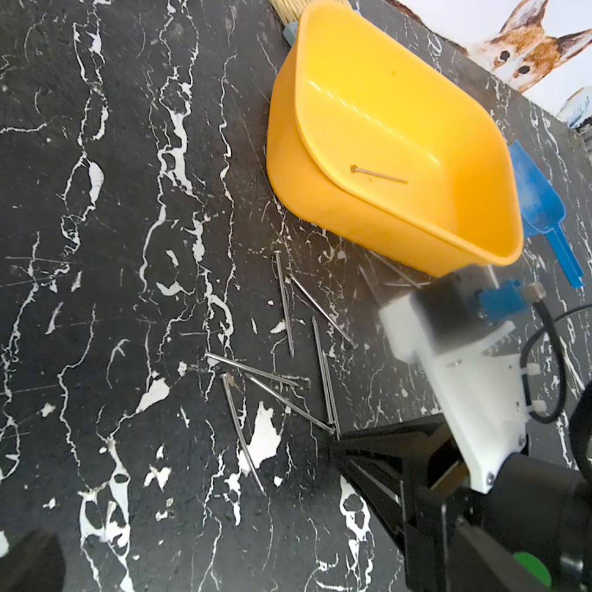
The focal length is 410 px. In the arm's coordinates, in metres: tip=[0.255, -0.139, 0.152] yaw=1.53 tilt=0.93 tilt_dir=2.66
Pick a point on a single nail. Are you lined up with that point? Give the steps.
Single nail: at (372, 173)
Where the gripper would land if lowered straight down: (122, 509)
Offset right in the image ~ 0.191 m
Offset up in the image ~ 0.258 m
Image right, in the arm's axes = (cos(yaw), sin(yaw)) = (cos(1.53), sin(1.53)) = (0.041, 0.999)
Image up, in the arm's axes = (-sin(yaw), cos(yaw)) = (-0.999, 0.041)
Move = offset right * image right + offset up * image up = 0.191 * (0.041, 0.999) + 0.258 * (-0.999, 0.041) = (-0.250, 0.201) m
New position = tip + move = (0.255, -0.139) + (-0.250, 0.201) = (0.005, 0.062) m
Length of the move = sqrt((-0.250)**2 + 0.201**2) = 0.321 m
Lined up (within 0.02 m)? 0.321 >= 0.02, so no
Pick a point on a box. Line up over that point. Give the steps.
Box: at (319, 215)
Where the gripper would land if lowered straight down: (122, 509)
Offset right in the image ~ 0.117 m
Offset up in the image ~ 0.186 m
Image right, in the arm's axes = (cos(yaw), sin(yaw)) = (cos(1.53), sin(1.53)) = (0.041, 0.999)
Image up, in the arm's axes = (-sin(yaw), cos(yaw)) = (-0.999, 0.041)
Move = offset right * image right + offset up * image up = 0.117 * (0.041, 0.999) + 0.186 * (-0.999, 0.041) = (-0.181, 0.125) m
New position = tip + move = (0.255, -0.139) + (-0.181, 0.125) = (0.074, -0.014) m
Length of the move = sqrt((-0.181)**2 + 0.125**2) = 0.220 m
Already lined up (within 0.02 m)? 0.220 >= 0.02, so no
